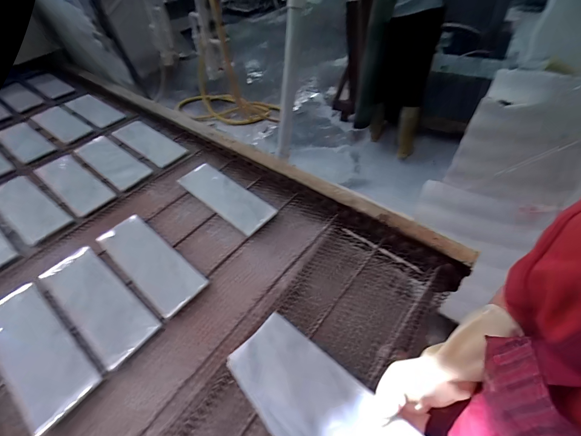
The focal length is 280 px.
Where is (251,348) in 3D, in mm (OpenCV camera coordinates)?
(-65, 216, 465)

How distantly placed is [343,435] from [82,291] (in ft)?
1.859

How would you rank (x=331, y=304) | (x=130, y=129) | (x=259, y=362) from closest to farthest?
(x=259, y=362) → (x=331, y=304) → (x=130, y=129)

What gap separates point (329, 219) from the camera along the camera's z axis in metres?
0.748

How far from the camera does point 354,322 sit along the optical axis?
567 mm

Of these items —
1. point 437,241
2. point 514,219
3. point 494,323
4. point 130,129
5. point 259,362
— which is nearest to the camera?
point 494,323

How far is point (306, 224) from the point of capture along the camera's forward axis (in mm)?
745

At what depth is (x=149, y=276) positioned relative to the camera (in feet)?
2.045

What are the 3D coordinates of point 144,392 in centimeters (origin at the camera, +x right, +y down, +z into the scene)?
(-25.5, 30.4, 48.9)

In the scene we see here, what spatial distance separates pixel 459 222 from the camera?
1521mm

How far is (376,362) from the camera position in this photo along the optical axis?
1.694ft

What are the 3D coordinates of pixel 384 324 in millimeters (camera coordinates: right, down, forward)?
(185, 211, 564)

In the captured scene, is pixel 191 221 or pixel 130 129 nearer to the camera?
pixel 191 221

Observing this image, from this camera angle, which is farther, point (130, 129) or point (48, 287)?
point (130, 129)

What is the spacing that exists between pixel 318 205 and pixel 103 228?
1.956ft

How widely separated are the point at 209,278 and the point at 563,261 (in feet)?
1.895

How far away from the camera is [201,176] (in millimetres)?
854

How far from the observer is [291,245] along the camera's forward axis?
71.3cm

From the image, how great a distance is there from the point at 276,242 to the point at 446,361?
1.414ft

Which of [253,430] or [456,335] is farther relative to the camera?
[253,430]

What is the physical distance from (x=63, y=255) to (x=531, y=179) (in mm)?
1741

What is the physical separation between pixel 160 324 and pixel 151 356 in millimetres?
58

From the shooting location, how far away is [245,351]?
0.465 metres
